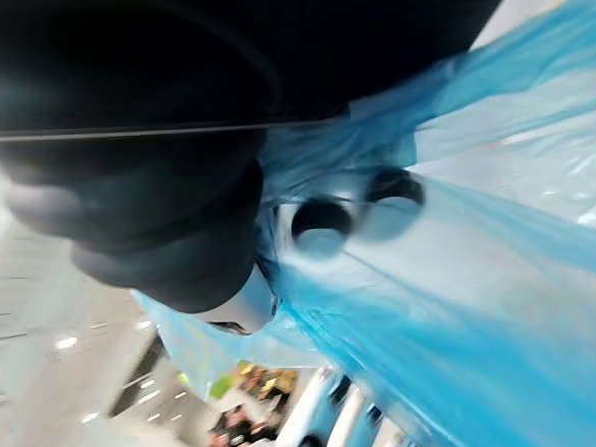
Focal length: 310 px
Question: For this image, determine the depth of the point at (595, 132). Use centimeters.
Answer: 9.8 cm.

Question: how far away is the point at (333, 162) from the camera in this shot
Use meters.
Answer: 0.085 m.

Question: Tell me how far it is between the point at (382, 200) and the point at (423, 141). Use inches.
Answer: 0.8 in.

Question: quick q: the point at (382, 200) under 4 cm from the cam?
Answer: No.

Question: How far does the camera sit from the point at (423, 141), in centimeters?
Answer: 9.4 cm.

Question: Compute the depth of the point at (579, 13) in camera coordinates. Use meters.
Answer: 0.088 m.

